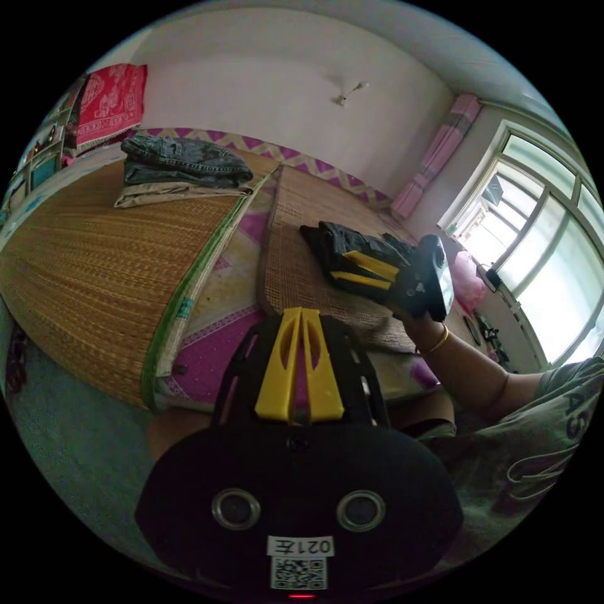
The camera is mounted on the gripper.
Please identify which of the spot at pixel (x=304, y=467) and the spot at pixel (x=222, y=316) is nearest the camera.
The closer one is the spot at pixel (x=304, y=467).
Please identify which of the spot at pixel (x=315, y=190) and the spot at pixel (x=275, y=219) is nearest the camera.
The closer one is the spot at pixel (x=275, y=219).
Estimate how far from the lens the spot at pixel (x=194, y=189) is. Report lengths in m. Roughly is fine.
It's about 0.45 metres away.
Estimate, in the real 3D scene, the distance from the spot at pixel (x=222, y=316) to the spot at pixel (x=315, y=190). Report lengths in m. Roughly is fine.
Roughly 1.39 metres in a straight line.
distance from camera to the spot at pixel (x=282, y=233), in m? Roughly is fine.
Its depth is about 0.55 metres.
